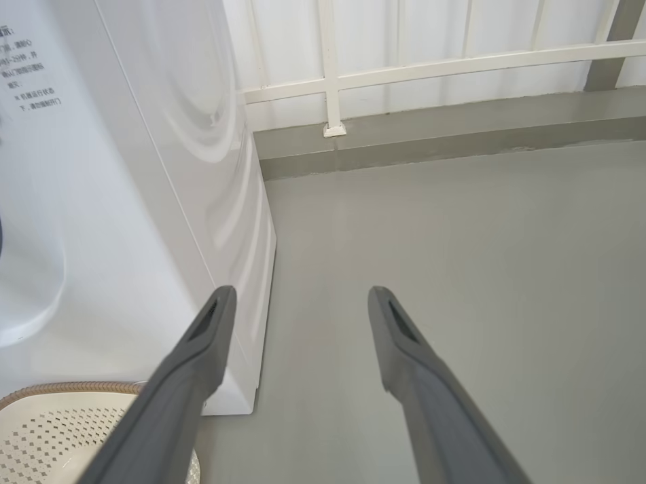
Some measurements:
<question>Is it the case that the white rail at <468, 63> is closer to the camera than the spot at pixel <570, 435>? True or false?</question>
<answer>false</answer>
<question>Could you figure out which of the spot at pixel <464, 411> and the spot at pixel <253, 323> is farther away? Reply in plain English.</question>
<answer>The spot at pixel <253, 323>.</answer>
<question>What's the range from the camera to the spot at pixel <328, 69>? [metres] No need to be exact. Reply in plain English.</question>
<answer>Maybe 1.12 meters.</answer>
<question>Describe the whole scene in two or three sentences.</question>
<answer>A white appliance with a glossy side panel and some printed text stands on a smooth grey floor, with part of a perforated cream basket in front of it. A white metal railing runs along a low grey ledge at the back. Two dark grey gripper fingers reach in from the bottom of the view.</answer>
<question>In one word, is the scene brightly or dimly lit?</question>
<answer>Brightly</answer>
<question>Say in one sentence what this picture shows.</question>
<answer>It shows a gripper's two fingers over a grey floor, beside a white appliance and a perforated basket, with a white railing behind.</answer>
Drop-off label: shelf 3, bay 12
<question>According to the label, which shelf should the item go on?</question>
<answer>Shelf 3</answer>
